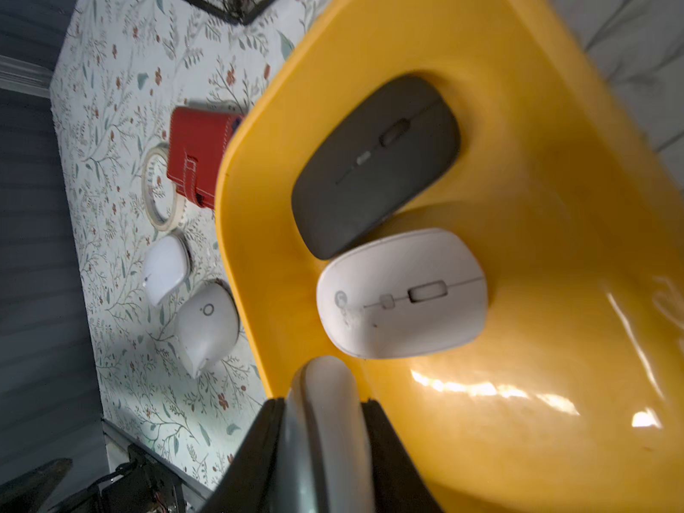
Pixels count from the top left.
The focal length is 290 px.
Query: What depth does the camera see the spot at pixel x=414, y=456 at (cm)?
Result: About 18.1 centimetres
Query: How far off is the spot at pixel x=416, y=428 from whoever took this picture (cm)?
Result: About 17.7 centimetres
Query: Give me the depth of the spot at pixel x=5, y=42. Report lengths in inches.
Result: About 20.1 inches
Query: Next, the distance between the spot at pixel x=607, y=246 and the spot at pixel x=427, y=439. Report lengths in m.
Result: About 0.129 metres
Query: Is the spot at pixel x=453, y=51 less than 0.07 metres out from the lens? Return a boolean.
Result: False
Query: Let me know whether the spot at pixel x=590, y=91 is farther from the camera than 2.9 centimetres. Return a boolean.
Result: True
